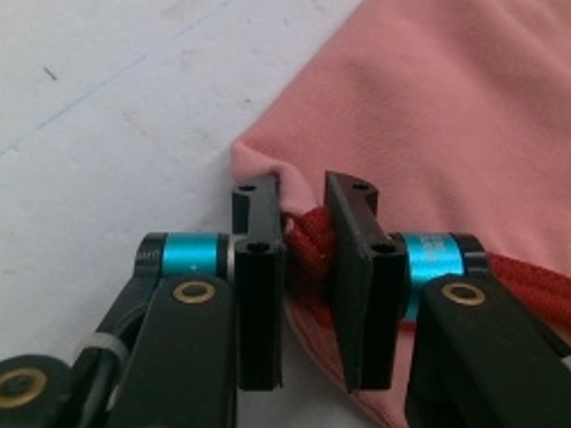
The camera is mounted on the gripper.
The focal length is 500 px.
Could you estimate how far the surface at (28, 124) is from the camera? Answer: 12.0cm
So is the surface at (64, 46) further from the camera than 7cm, would you say? Write 1 for yes and 0 for no. Answer: 1
does the surface at (358, 331) sit further than 10cm away from the lens
Write 1 for yes and 0 for no. Answer: 0
Depth-wise, the surface at (290, 260) or the surface at (494, 55): which comes first? Answer: The surface at (290, 260)
Compute the depth of the surface at (62, 187) in camera coordinates. Answer: 11.4cm
Checking: how far is the surface at (64, 46) from the surface at (426, 153)? Answer: 9.9cm
Between the surface at (28, 124) and the surface at (62, 187), how far is it? Answer: 2.1cm
Does the surface at (426, 153) fall at a range of less than 27cm from the camera? Write 1 for yes and 0 for no. Answer: 1
